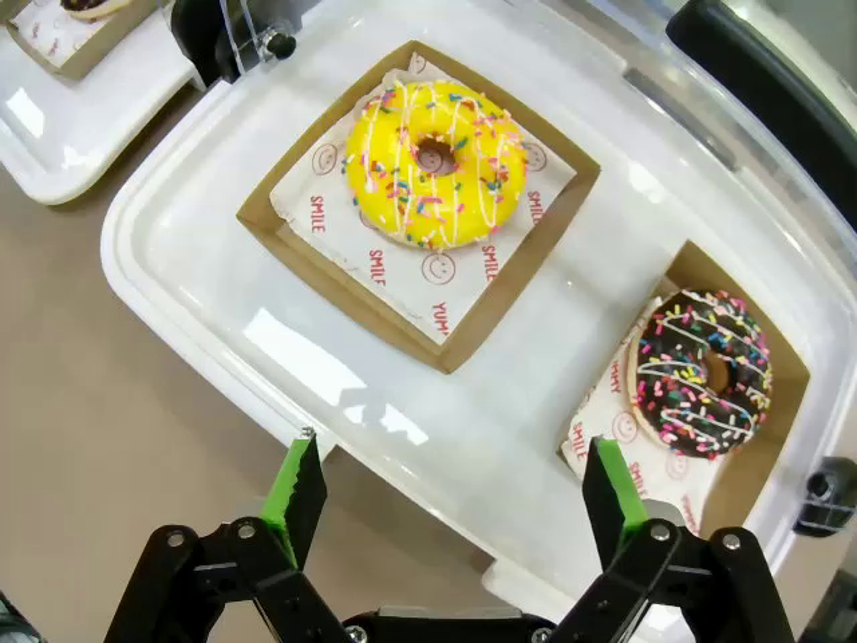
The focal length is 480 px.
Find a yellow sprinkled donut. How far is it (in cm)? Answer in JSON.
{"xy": [435, 164], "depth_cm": 23.8}
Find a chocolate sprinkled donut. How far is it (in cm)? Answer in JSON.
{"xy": [703, 373], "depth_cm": 22.6}
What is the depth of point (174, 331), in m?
0.216
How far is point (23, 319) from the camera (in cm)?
23.0
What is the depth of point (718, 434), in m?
0.220
